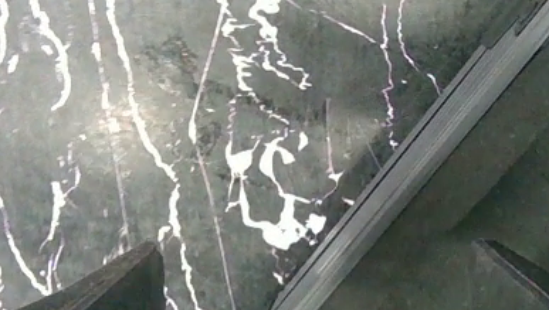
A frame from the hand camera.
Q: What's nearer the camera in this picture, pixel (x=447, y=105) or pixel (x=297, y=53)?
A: Pixel (x=447, y=105)
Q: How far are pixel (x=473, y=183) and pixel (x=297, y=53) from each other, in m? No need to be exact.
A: 0.08m
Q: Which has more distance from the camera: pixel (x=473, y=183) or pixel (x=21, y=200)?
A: Pixel (x=21, y=200)
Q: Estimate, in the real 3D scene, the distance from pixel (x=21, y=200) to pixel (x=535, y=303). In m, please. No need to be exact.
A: 0.21m
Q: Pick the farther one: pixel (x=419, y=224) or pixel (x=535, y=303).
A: Pixel (x=419, y=224)
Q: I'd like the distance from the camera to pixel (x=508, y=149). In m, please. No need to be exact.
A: 0.13m
